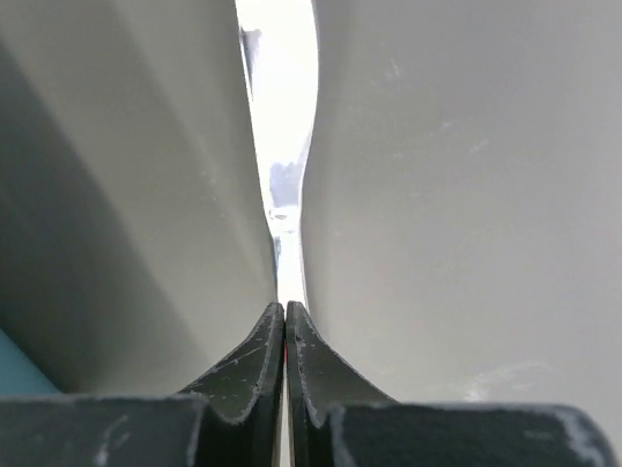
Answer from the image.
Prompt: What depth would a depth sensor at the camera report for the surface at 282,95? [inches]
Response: 6.4 inches

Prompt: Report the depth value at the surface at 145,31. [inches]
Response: 6.1 inches

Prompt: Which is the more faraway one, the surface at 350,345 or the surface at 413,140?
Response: the surface at 350,345

